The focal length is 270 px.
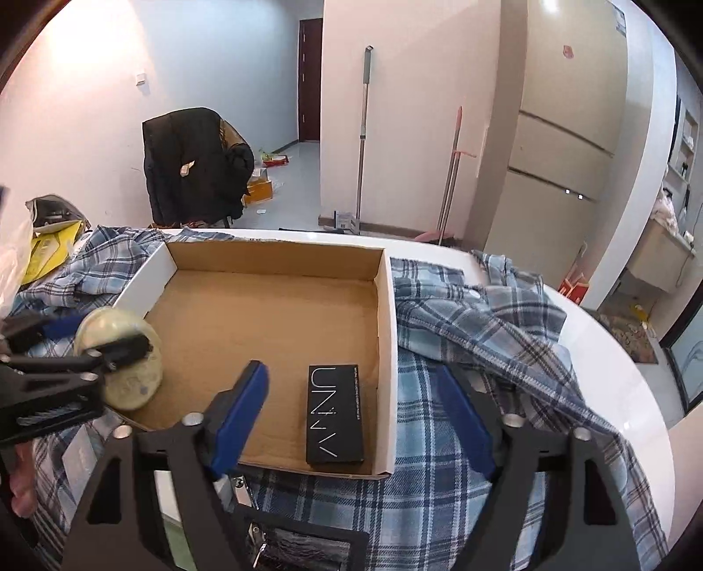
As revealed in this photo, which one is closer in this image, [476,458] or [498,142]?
[476,458]

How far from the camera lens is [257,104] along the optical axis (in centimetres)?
247.5

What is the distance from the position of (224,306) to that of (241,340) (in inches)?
1.76

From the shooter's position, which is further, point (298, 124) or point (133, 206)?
point (298, 124)

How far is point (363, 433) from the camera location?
15.8 cm

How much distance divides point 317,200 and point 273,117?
1876 mm

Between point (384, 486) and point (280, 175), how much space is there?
289.5cm

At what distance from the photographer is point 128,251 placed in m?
0.27

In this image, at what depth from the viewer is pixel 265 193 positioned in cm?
207.9

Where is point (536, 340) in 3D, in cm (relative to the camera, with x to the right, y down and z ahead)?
(14.8, 3.7, 17.6)

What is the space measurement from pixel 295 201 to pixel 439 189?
1.19 meters

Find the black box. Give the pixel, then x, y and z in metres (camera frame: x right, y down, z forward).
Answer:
(335, 415), at (-0.009, 0.075, 0.154)

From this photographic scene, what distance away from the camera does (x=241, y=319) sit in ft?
0.74

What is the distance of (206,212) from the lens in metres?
1.28

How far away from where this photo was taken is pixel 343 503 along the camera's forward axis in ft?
0.42

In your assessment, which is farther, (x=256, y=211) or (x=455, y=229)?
(x=256, y=211)

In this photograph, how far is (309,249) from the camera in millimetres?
243

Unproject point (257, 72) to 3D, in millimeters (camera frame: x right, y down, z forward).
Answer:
(-1073, -2557, 2204)
